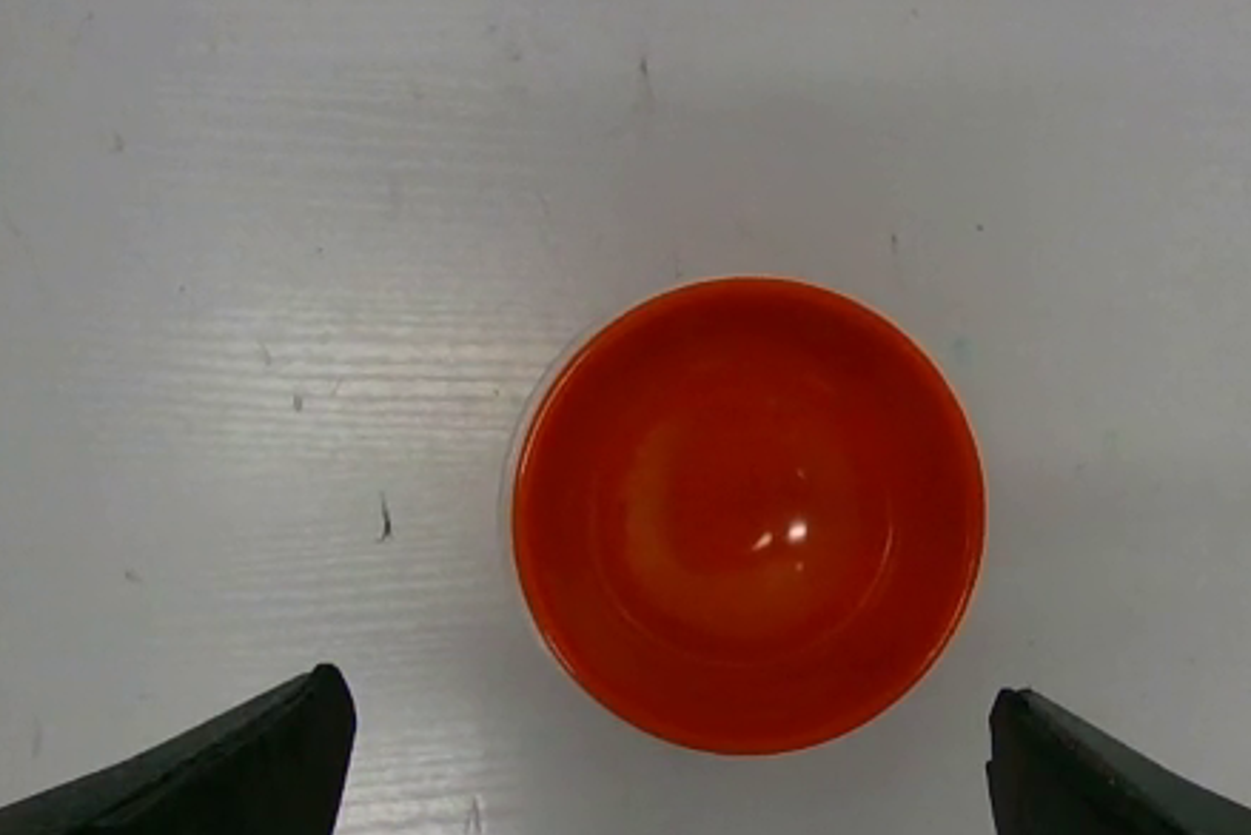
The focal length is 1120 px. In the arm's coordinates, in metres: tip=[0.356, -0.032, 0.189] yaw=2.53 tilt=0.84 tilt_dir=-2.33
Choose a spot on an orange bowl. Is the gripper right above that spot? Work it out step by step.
Orange bowl: at (750, 511)
Where the gripper would land: (607, 620)
Error right in the picture ≈ 0.038 m
Error up in the picture ≈ 0.027 m
Picture right, in the arm's axes = (cos(yaw), sin(yaw)) = (cos(2.53), sin(2.53)) = (-0.819, 0.574)
Picture up, in the arm's axes = (-sin(yaw), cos(yaw)) = (-0.574, -0.819)
Move = error right × picture right + error up × picture up = 0.038 × (-0.819, 0.574) + 0.027 × (-0.574, -0.819) = (-0.047, 0.000) m
Target = tip + move = (0.356, -0.032) + (-0.047, 0.000) = (0.309, -0.032) m
Distance to move = √((-0.047)² + 0.000²) = 0.047 m
Lined up (within 0.02 m)? 0.047 ≥ 0.02, so no
